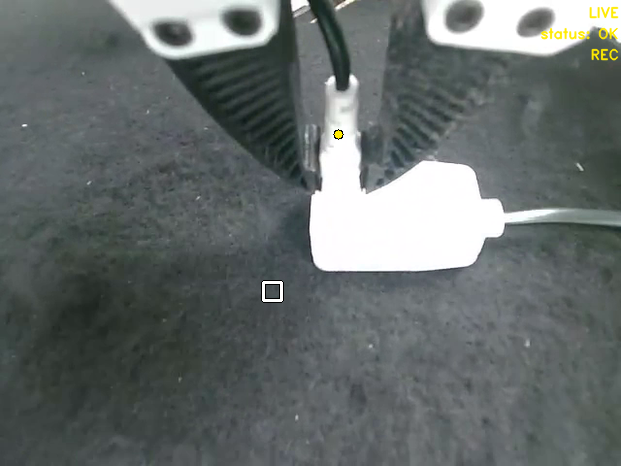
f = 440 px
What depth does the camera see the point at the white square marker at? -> about 5.0 inches
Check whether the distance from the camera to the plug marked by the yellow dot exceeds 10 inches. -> no
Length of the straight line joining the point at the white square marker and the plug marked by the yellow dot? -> about 1.9 inches
